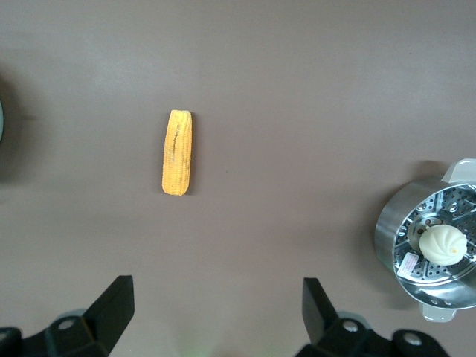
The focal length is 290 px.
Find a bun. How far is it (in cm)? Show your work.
Position in the image: (442, 244)
Opposite edges: (442, 224), (442, 265)
Span in the image = 265 - 224 = 41 px
Physical span ≈ 7.6 cm
Depth = focal length × physical span / span in the image = 290 × 7.6 / 41 = 53.8 cm
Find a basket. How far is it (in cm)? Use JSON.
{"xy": [393, 233], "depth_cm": 50.2}
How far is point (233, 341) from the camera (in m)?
0.642
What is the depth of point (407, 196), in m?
0.522
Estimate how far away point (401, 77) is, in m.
0.518
